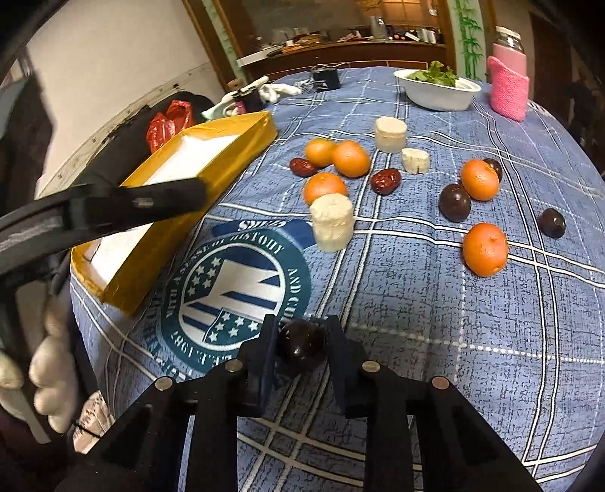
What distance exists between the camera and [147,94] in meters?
0.987

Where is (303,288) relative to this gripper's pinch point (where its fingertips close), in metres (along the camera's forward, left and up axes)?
(0.021, -0.002, 0.019)

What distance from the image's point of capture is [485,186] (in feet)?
0.437

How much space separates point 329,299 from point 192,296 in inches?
4.12

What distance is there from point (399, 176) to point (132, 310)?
268 millimetres

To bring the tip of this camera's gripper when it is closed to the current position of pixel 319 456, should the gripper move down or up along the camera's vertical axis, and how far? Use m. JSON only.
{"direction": "down", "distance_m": 0.063}

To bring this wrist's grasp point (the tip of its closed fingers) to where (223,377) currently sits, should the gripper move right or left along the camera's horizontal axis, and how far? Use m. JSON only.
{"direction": "left", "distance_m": 0.027}

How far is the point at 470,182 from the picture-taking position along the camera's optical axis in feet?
0.465

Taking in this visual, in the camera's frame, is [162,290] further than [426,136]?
No

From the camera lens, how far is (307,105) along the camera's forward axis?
0.352m

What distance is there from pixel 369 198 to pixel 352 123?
16.3 centimetres

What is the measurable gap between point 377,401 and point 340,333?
0.041 meters

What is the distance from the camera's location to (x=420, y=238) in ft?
0.480

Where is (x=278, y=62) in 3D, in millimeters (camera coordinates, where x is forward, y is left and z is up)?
(963, 117, 1140)

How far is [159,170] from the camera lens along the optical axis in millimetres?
360

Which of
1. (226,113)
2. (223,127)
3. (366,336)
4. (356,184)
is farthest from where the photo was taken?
(226,113)

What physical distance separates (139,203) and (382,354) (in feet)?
0.447

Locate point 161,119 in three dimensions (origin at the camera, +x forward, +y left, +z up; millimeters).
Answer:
(752, 607, 626)

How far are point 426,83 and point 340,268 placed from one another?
11.98 inches

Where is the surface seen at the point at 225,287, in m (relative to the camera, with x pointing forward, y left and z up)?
(0.166, 0.054, -0.019)

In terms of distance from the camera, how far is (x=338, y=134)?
256 millimetres

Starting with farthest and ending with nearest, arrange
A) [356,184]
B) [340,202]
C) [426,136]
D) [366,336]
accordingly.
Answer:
[426,136]
[356,184]
[340,202]
[366,336]

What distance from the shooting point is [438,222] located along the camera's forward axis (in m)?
0.152

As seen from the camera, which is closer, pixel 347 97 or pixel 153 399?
pixel 153 399

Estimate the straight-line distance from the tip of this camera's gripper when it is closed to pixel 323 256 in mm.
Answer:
54

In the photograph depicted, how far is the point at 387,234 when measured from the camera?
6.16 inches

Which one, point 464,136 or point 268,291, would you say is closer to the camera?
point 268,291
